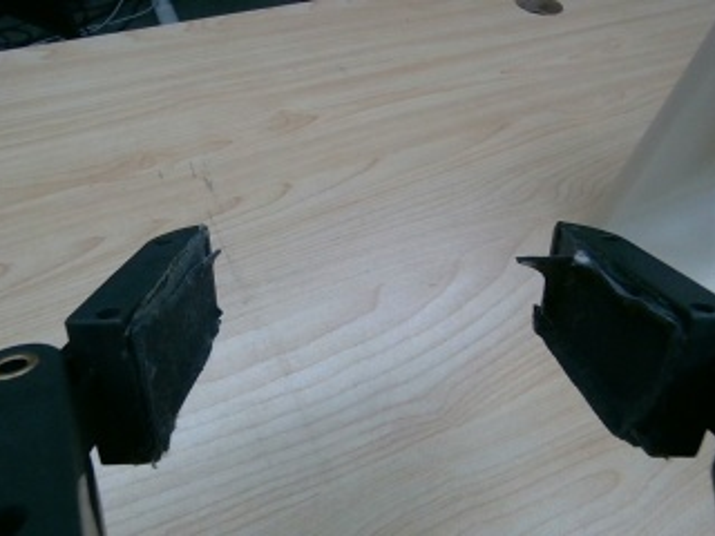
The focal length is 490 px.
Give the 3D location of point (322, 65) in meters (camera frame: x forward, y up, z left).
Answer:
(0.407, 0.170, 0.029)

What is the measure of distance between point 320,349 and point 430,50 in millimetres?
314

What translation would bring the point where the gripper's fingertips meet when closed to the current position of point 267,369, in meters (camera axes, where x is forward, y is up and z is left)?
(0.126, -0.054, 0.047)

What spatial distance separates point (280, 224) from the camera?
0.292 meters

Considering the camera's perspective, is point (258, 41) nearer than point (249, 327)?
No

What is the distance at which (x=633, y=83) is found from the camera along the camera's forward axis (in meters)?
0.420

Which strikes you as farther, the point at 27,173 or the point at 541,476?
the point at 27,173

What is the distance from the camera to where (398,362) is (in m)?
0.241

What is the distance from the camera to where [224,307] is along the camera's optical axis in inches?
10.02

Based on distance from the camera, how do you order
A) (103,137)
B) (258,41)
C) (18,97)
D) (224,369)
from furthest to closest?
(258,41)
(18,97)
(103,137)
(224,369)

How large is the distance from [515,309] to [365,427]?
0.106m

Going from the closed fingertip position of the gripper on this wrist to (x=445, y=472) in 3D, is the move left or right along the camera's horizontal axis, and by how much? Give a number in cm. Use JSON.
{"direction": "right", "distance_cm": 3.5}

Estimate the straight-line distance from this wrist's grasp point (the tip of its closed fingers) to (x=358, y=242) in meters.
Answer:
0.181

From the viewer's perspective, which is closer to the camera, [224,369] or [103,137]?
[224,369]

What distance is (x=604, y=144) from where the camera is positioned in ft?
1.192

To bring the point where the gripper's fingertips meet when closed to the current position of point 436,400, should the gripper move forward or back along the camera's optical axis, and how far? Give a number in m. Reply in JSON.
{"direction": "forward", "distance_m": 0.122}

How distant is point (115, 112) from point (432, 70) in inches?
10.03

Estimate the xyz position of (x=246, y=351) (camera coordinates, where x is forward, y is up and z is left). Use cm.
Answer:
(23.9, -4.1, 5.5)

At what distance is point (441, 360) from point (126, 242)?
18.9 centimetres

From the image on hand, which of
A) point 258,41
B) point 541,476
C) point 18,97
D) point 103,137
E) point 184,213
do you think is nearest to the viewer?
point 541,476

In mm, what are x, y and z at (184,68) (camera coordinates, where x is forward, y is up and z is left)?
(392, 163, 142)

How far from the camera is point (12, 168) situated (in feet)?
1.011

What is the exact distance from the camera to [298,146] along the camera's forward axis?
1.112 feet

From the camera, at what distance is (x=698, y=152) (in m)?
0.249

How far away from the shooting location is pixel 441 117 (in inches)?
14.64

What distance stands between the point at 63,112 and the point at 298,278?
230 mm

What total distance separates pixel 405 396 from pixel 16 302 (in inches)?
8.08
